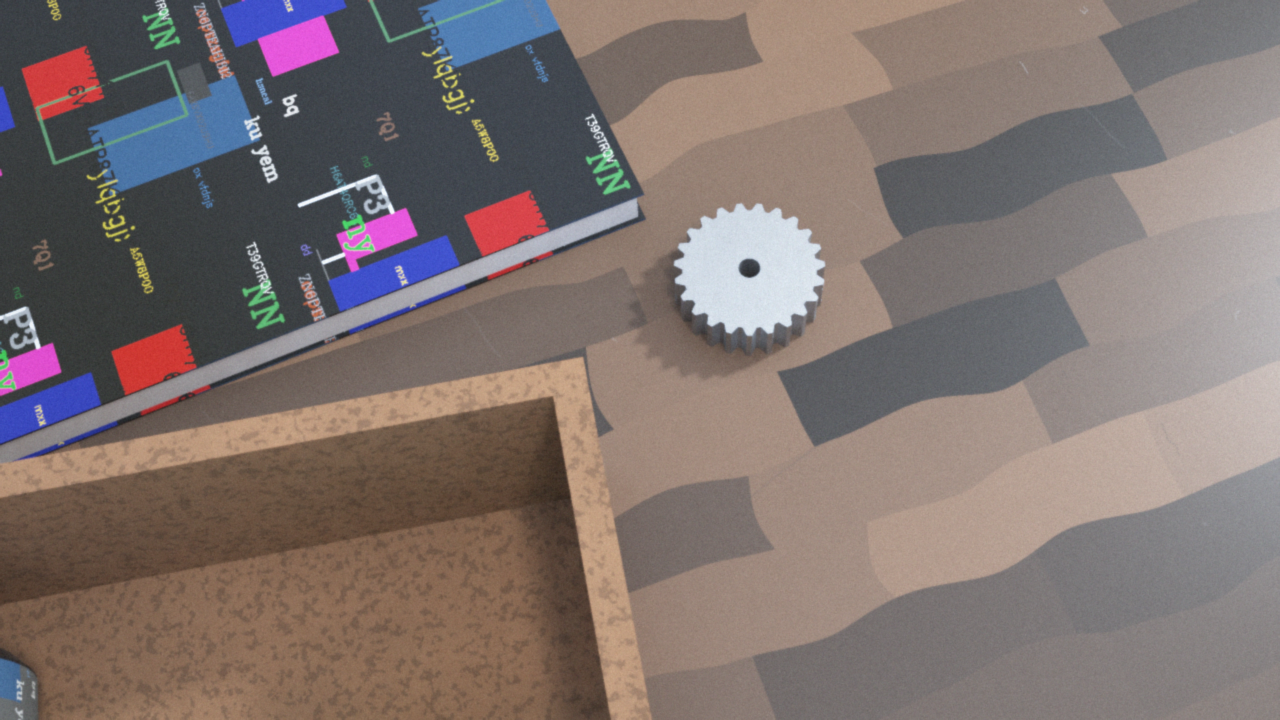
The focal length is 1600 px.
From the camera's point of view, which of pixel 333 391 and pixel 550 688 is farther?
pixel 333 391

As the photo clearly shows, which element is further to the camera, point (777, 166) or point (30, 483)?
point (777, 166)

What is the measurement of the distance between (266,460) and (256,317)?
0.088 meters

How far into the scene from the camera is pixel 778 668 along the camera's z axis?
1.465 feet

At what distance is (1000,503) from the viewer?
465mm

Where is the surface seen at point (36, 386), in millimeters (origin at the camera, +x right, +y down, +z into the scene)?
(-179, 8, 475)

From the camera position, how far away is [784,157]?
519mm

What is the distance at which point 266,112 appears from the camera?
0.515 meters

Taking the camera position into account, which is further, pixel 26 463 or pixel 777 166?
pixel 777 166

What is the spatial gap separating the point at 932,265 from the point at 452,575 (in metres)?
0.176

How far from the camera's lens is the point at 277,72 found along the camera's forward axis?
521mm

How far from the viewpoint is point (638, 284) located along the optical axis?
0.501 metres

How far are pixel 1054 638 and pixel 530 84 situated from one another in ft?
0.771

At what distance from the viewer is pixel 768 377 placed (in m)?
0.485

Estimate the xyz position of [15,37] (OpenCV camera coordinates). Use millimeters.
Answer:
(-207, -107, 531)

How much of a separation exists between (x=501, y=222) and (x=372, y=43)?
8.2 centimetres

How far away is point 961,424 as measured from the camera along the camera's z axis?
47.6 cm
